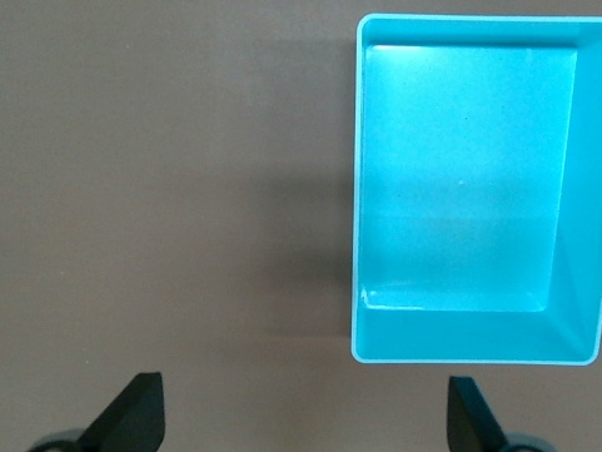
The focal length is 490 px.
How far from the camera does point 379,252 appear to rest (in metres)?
0.544

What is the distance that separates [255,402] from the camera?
609mm

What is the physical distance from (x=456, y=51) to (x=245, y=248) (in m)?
0.310

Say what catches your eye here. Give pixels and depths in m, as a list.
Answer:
- box [596, 187]: 0.438 m

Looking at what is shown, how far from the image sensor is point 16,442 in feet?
2.156

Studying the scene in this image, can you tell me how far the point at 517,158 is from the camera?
1.645ft

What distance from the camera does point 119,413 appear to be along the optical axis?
0.130 m

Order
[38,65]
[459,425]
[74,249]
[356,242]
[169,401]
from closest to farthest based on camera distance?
[459,425] < [356,242] < [38,65] < [74,249] < [169,401]

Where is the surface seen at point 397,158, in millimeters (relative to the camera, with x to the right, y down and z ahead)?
(104, -73, 515)

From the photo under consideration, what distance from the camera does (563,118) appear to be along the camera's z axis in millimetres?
486

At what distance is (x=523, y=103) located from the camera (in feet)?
1.594

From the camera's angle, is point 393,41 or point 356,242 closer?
point 356,242

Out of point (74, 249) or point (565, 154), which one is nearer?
point (565, 154)

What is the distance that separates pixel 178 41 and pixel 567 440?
0.654 metres

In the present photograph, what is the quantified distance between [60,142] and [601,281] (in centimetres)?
57.2

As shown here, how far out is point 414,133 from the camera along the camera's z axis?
50.6 centimetres

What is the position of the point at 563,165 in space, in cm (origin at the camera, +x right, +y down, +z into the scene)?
(28.4, -6.5, 49.8)

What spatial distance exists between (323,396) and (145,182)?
32.9cm
